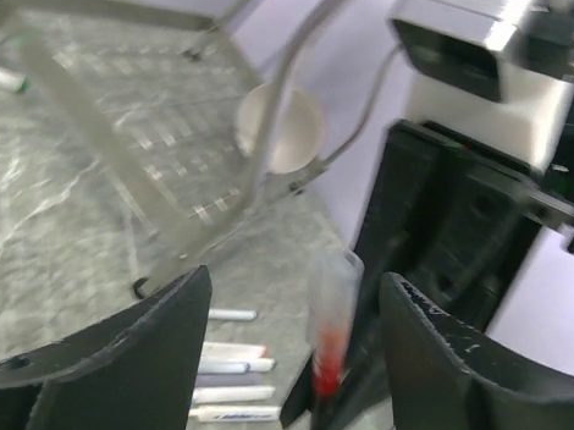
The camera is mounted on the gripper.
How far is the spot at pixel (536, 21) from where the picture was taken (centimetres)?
13.8 centimetres
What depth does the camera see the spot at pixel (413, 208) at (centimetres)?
17.8 centimetres
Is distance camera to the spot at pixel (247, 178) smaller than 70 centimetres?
yes
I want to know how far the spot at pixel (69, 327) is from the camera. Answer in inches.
13.8 inches
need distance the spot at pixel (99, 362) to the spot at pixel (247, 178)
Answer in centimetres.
27.2 centimetres
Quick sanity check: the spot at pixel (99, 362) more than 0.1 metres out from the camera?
no
